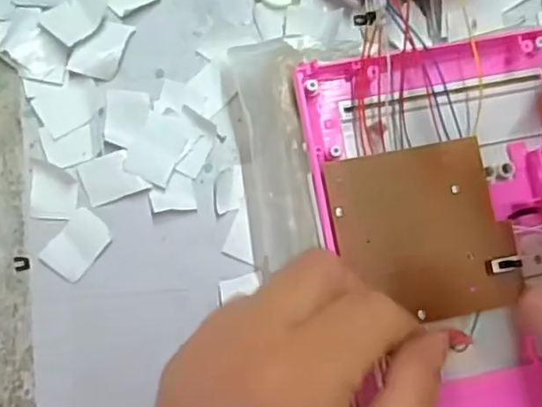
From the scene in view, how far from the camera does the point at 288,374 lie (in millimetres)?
172

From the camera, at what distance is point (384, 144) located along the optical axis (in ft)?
0.845

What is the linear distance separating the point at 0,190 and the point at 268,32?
0.142m

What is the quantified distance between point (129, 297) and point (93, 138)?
0.074m

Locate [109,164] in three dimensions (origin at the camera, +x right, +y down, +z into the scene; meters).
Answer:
(-0.072, -0.018, 0.278)

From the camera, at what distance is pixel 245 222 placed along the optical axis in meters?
0.283

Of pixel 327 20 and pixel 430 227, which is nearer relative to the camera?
pixel 430 227

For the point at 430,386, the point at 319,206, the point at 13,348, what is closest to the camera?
the point at 430,386

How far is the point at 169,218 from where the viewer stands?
0.925ft

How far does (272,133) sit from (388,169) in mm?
52

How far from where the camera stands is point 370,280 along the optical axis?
0.816 feet

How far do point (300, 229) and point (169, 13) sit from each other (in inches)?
4.81

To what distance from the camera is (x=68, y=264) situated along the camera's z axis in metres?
0.277

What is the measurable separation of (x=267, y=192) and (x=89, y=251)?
0.283 ft

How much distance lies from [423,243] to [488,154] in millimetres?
52

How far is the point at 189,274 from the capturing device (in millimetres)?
281

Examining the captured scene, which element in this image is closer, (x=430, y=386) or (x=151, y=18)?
(x=430, y=386)

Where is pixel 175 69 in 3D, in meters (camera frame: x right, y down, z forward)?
(-0.044, -0.063, 0.286)

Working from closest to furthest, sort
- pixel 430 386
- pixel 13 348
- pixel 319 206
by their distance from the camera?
pixel 430 386 → pixel 319 206 → pixel 13 348

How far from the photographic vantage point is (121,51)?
0.283m

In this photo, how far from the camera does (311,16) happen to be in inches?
11.16

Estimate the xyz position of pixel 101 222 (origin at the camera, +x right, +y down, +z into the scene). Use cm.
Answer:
(-7.7, 0.8, 28.0)
